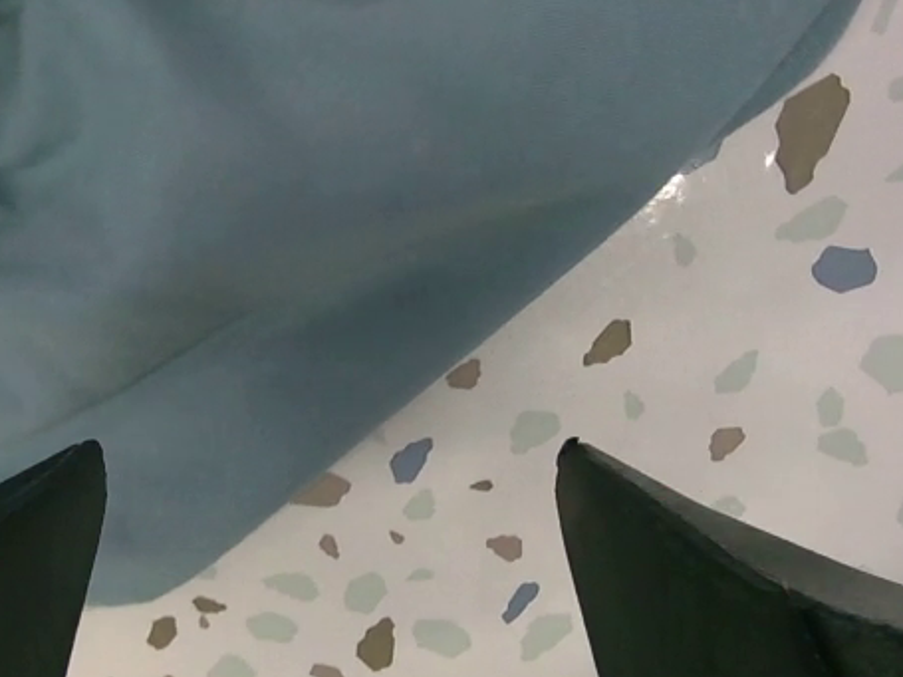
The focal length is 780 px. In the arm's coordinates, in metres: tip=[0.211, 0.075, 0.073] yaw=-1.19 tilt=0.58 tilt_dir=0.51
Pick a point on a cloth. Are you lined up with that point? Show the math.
Cloth: at (169, 173)
Where the gripper would land: (351, 366)
Error right in the picture ≈ -0.042 m
Error up in the picture ≈ 0.051 m
Picture right, in the arm's axes = (cos(yaw), sin(yaw)) = (cos(-1.19), sin(-1.19)) = (0.372, -0.928)
Picture up, in the arm's axes = (-sin(yaw), cos(yaw)) = (0.928, 0.372)
Move = error right · picture right + error up · picture up = -0.042 · (0.372, -0.928) + 0.051 · (0.928, 0.372) = (0.032, 0.058) m
Target = tip + move = (0.211, 0.075) + (0.032, 0.058) = (0.243, 0.133) m
Distance to move = √(0.032² + 0.058²) = 0.066 m
Lined up (within 0.02 m)? 0.066 ≥ 0.02, so no
